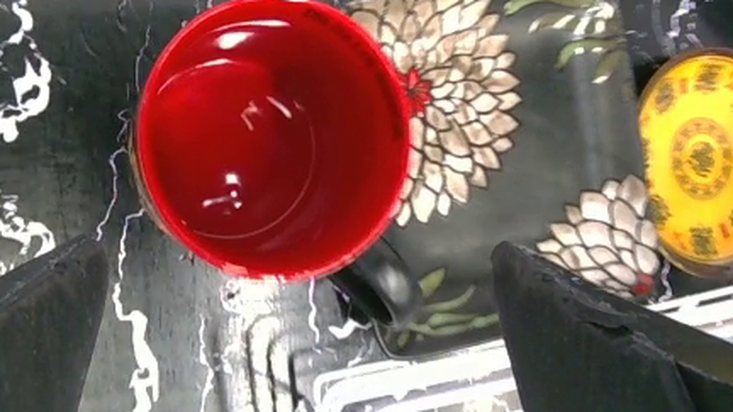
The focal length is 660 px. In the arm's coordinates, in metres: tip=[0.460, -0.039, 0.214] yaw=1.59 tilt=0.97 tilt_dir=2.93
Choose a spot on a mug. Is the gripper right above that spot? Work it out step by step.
Mug: pixel (268, 148)
Where the gripper would land: (192, 233)
Offset right in the image: about 0.036 m
Offset up in the image: about 0.041 m
Image right, in the arm's axes = (cos(yaw), sin(yaw)) = (cos(1.59), sin(1.59)) = (-0.019, 1.000)
Image up, in the arm's axes = (-sin(yaw), cos(yaw)) = (-1.000, -0.019)
Move = offset right * image right + offset up * image up = 0.036 * (-0.019, 1.000) + 0.041 * (-1.000, -0.019) = (-0.042, 0.035) m
Target = tip + move = (0.460, -0.039) + (-0.042, 0.035) = (0.418, -0.004) m
Length of the move = sqrt((-0.042)^2 + 0.035^2) = 0.055 m
Lined up (within 0.02 m)? 0.055 >= 0.02, so no
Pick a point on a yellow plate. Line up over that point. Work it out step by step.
Yellow plate: pixel (721, 139)
Where the gripper would land: (192, 233)
Offset right in the image: about 0.359 m
Offset up in the image: about 0.063 m
Image right, in the arm's axes = (cos(yaw), sin(yaw)) = (cos(1.59), sin(1.59)) = (-0.019, 1.000)
Image up, in the arm's axes = (-sin(yaw), cos(yaw)) = (-1.000, -0.019)
Move = offset right * image right + offset up * image up = 0.359 * (-0.019, 1.000) + 0.063 * (-1.000, -0.019) = (-0.070, 0.358) m
Target = tip + move = (0.460, -0.039) + (-0.070, 0.358) = (0.390, 0.319) m
Length of the move = sqrt((-0.070)^2 + 0.358^2) = 0.365 m
Lined up to begin with (within 0.02 m)? 0.365 >= 0.02, so no
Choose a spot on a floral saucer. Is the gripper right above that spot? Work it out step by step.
Floral saucer: pixel (525, 143)
Where the gripper would land: (192, 233)
Offset right in the image: about 0.202 m
Offset up in the image: about 0.054 m
Image right, in the arm's axes = (cos(yaw), sin(yaw)) = (cos(1.59), sin(1.59)) = (-0.019, 1.000)
Image up, in the arm's axes = (-sin(yaw), cos(yaw)) = (-1.000, -0.019)
Move = offset right * image right + offset up * image up = 0.202 * (-0.019, 1.000) + 0.054 * (-1.000, -0.019) = (-0.058, 0.201) m
Target = tip + move = (0.460, -0.039) + (-0.058, 0.201) = (0.402, 0.162) m
Length of the move = sqrt((-0.058)^2 + 0.201^2) = 0.209 m
Lined up (within 0.02 m)? 0.209 >= 0.02, so no
